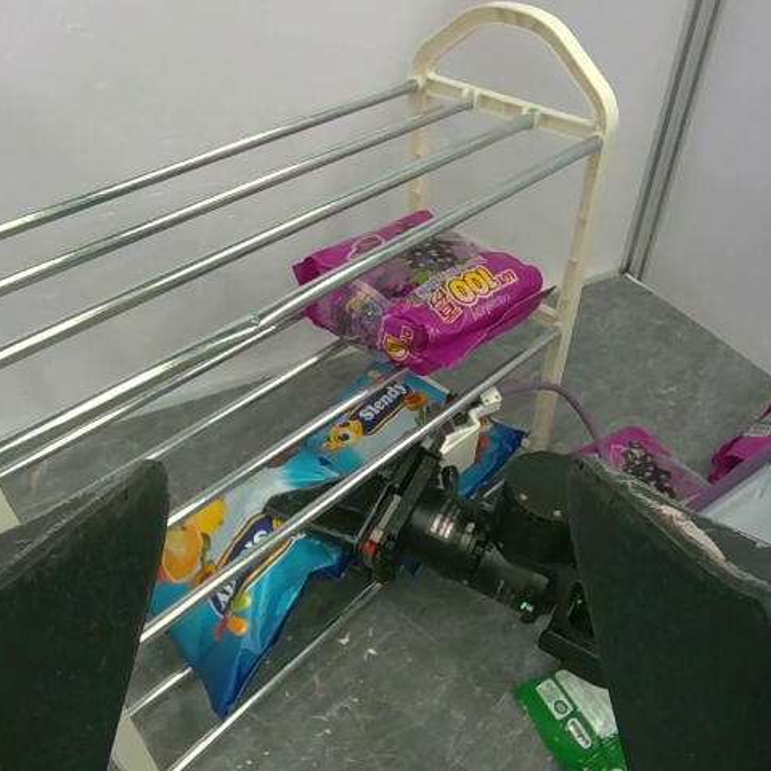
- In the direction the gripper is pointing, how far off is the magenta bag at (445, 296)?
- 303 mm
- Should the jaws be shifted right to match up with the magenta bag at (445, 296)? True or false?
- true
